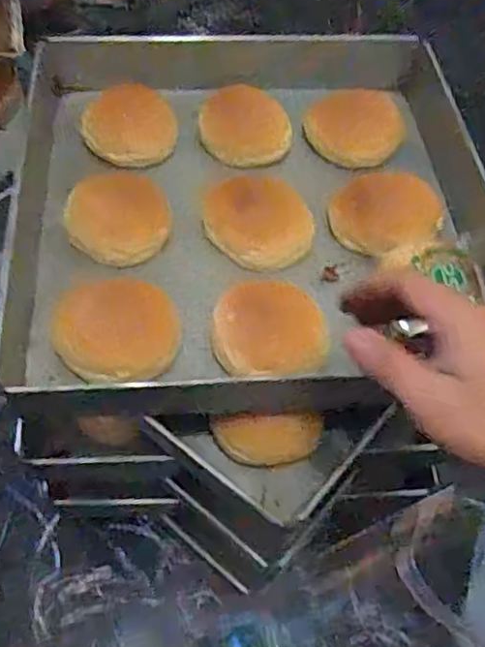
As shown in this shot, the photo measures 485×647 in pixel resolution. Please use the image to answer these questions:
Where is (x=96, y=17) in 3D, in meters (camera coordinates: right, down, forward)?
(-0.275, -0.574, 1.189)

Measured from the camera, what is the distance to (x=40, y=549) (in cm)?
74.1

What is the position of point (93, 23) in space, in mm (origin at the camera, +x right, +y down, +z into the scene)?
(-281, -565, 1191)

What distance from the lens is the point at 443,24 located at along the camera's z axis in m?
1.625

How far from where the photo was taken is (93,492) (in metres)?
0.746

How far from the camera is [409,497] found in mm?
474

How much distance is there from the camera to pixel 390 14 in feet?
5.187

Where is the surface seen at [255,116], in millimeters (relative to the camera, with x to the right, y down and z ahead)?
(13, -216, 668)

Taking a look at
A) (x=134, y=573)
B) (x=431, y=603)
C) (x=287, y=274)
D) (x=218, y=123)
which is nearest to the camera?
(x=431, y=603)

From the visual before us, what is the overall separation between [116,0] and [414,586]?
1.141 meters

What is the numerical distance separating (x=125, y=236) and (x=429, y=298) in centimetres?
29.0

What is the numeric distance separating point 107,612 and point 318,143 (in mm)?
568

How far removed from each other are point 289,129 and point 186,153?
11.0cm

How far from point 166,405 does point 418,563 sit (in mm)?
229

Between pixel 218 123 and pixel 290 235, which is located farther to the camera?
pixel 218 123

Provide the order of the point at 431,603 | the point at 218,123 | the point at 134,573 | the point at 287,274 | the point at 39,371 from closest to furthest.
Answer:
the point at 431,603, the point at 39,371, the point at 287,274, the point at 218,123, the point at 134,573

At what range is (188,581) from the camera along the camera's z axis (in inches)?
28.72

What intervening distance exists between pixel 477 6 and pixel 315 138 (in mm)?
1189

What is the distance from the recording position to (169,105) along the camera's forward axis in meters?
0.665

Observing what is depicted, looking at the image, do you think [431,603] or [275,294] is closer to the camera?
[431,603]

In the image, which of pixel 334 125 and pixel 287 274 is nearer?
pixel 287 274

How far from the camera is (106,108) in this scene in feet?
2.106

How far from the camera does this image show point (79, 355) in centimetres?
49.4
